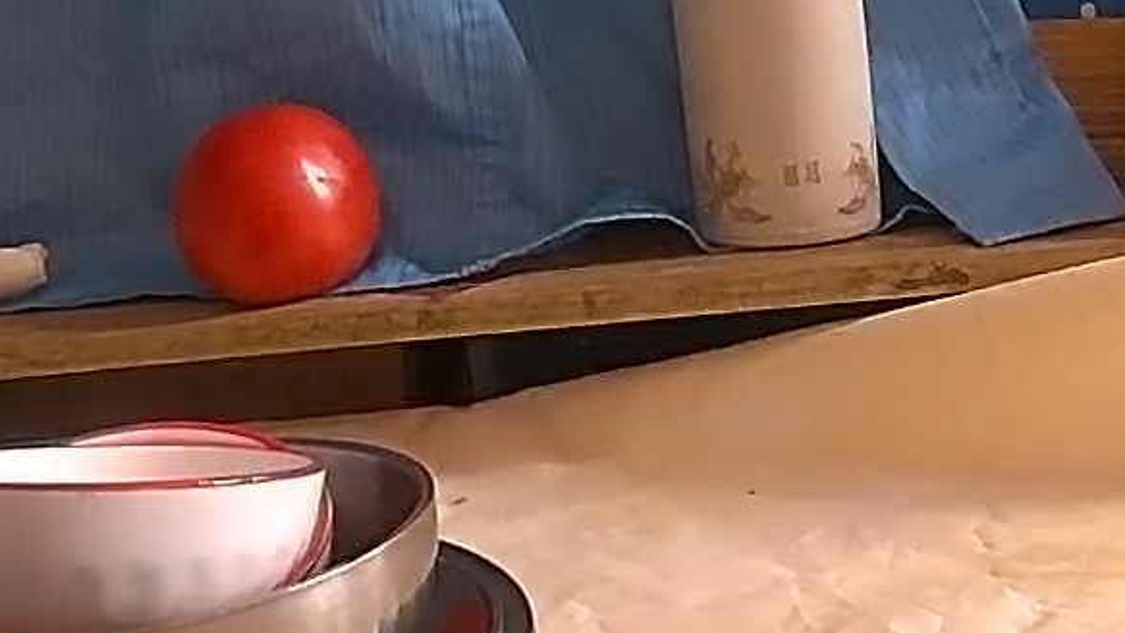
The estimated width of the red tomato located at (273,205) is 7.0 cm.
